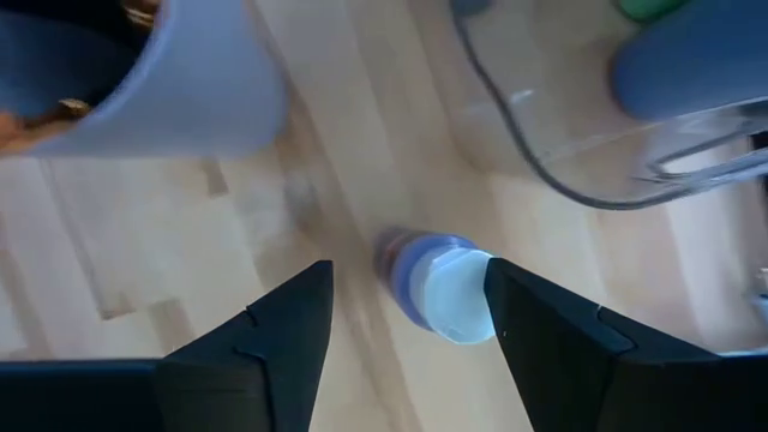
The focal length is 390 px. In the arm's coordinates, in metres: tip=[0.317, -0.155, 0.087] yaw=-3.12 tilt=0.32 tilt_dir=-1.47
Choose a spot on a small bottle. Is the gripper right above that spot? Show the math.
Small bottle: at (449, 289)
Where the gripper would land: (407, 242)
Error right in the picture ~ 0.010 m
Error up in the picture ~ -0.005 m
Picture right, in the arm's axes = (cos(yaw), sin(yaw)) = (cos(-3.12), sin(-3.12)) = (-1.000, -0.022)
Picture up, in the arm's axes = (-sin(yaw), cos(yaw)) = (0.022, -1.000)
Move = error right * picture right + error up * picture up = 0.010 * (-1.000, -0.022) + (-0.005) * (0.022, -1.000) = (-0.010, 0.005) m
Target = tip + move = (0.317, -0.155) + (-0.010, 0.005) = (0.307, -0.150) m
Distance to move = sqrt((-0.010)**2 + 0.005**2) = 0.011 m
Lined up (within 0.02 m)? 0.011 < 0.02, so yes
